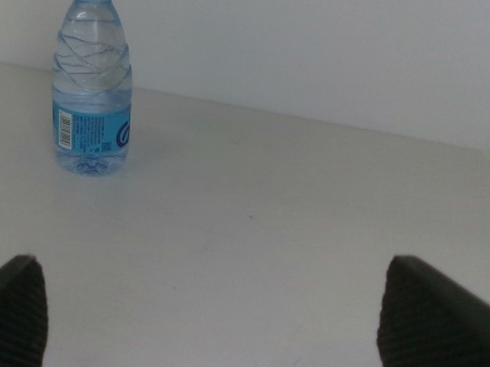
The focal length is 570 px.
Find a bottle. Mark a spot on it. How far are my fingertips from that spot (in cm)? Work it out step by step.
Where the fingertips would meet: at (220, 292), depth ≈ 11.9 cm
Bottle: at (92, 72), depth ≈ 43.7 cm
Forward = object depth − fingertip depth = 43.7 − 11.9 = 31.8 cm
Right of the fingertips ≈ -8.2 cm
Down from the fingertips ≈ -8.5 cm
Straight-line distance = √(forward² + right² + down²) = √(31.8² + (-8.2)² + (-8.5)²) = 33.9 cm
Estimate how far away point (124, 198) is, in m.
0.46
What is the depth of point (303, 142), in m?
0.59
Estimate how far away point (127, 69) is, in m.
0.46
